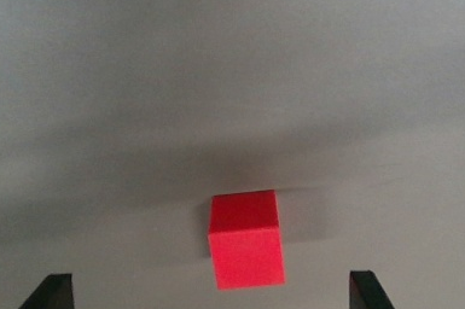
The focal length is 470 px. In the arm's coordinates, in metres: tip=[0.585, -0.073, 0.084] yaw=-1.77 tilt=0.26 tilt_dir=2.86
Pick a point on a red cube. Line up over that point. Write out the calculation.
Red cube: pixel (244, 231)
Going straight down, the gripper lands at: (224, 158)
Offset right in the image ≈ 0.011 m
Offset up in the image ≈ -0.023 m
Image right, in the arm's axes = (cos(yaw), sin(yaw)) = (cos(-1.77), sin(-1.77)) = (-0.198, -0.980)
Image up, in the arm's axes = (-sin(yaw), cos(yaw)) = (0.980, -0.198)
Move = offset right × image right + offset up × image up = 0.011 × (-0.198, -0.980) + (-0.023) × (0.980, -0.198) = (-0.025, -0.006) m
Target = tip + move = (0.585, -0.073) + (-0.025, -0.006) = (0.560, -0.079) m
Length of the move = √((-0.025)² + (-0.006)²) = 0.026 m
Lined up already (within 0.02 m)? 0.026 ≥ 0.02, so no
